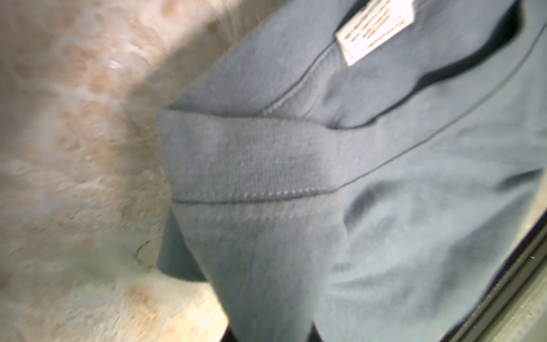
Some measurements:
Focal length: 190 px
What distance separates the spot at (439,278) from the camera? Tell me briefly. That's 5.2 inches.
Based on this photo, what's the distance between the spot at (439,278) and the spot at (78,243)? Tell me briefly. They're about 8.5 inches apart.
The spot at (95,96) — depth? Tell me briefly. About 3.2 inches from the camera.
When you look at this photo, can you tell me which of the two, the spot at (138,257) or the spot at (357,12), is positioned farther away from the camera that took it? Tell me briefly. I'd go with the spot at (138,257).
Would the spot at (463,76) be more than 2 inches from the camera in this shot? Return a boolean. true
From this vantage point, how far off is the spot at (78,243)? Tell me briefly. It's about 3.7 inches away.
